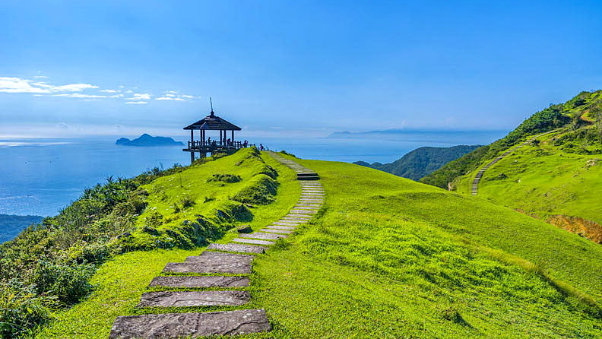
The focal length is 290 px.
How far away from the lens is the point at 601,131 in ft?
110

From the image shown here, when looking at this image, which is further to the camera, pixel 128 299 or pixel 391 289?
pixel 391 289

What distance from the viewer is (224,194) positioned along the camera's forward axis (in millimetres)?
13820

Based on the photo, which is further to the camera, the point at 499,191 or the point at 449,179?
the point at 449,179

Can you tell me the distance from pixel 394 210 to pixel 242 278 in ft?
29.0

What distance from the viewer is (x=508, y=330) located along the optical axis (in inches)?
207

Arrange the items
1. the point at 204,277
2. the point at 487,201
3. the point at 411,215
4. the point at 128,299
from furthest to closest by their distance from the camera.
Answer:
the point at 487,201, the point at 411,215, the point at 204,277, the point at 128,299

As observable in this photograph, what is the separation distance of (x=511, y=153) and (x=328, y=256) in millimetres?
39274

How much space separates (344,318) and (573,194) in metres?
24.7

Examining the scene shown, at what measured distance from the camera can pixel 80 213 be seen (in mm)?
12352

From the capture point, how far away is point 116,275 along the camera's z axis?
5188 millimetres

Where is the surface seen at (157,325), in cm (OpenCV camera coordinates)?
(-178, 194, 364)

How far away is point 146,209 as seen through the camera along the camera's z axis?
13297 millimetres

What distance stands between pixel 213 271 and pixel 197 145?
32826mm

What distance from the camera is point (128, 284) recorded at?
4.80 meters

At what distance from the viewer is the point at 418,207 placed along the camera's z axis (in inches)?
519

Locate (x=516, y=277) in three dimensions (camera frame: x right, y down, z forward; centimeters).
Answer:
(545, 274, 743)

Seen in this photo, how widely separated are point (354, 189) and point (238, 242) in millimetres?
9282

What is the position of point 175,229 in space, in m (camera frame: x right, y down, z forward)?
(-3.26, 1.57, 7.62)

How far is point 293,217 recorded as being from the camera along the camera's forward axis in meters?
10.8

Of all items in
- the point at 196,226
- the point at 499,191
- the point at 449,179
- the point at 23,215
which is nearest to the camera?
the point at 196,226

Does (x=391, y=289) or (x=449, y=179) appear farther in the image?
(x=449, y=179)

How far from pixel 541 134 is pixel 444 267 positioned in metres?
50.1
